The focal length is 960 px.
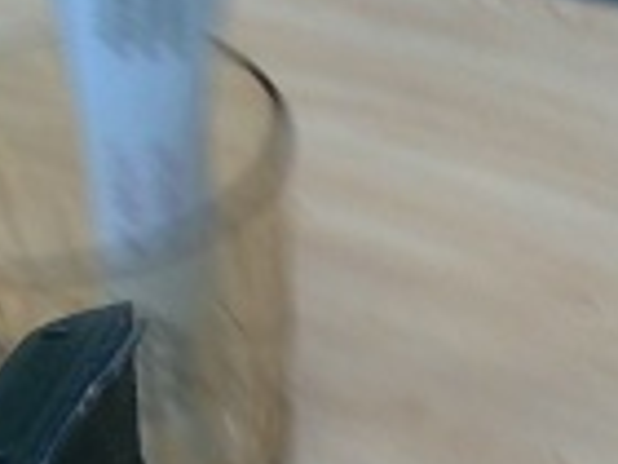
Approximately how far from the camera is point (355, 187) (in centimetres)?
32.8

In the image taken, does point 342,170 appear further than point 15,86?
Yes

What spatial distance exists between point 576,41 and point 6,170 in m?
0.279

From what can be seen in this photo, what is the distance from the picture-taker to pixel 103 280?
142mm

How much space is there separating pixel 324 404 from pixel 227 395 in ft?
0.254

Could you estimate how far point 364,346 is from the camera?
26.7cm

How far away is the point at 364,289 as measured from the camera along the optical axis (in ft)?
0.941

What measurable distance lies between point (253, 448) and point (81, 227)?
6.3 cm

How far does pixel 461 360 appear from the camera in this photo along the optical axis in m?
0.262

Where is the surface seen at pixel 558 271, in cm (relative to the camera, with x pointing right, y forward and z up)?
(7.5, 29.1, -1.2)

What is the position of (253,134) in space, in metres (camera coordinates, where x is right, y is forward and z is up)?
(-0.010, 0.182, 0.018)

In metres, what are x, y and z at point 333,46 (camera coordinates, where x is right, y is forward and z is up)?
(0.010, 0.408, 0.076)

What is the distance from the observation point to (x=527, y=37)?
1.350 ft

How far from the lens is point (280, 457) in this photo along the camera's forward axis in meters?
0.211

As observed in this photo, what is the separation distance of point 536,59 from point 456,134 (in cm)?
6.6

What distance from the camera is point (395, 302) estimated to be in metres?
0.282

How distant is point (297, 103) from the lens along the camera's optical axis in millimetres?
372

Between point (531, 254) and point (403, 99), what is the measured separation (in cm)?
10.0
